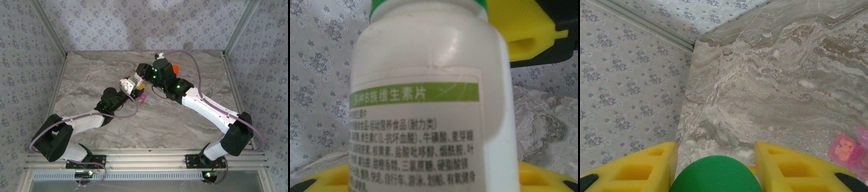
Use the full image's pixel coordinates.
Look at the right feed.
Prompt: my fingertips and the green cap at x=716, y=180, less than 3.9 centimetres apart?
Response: yes

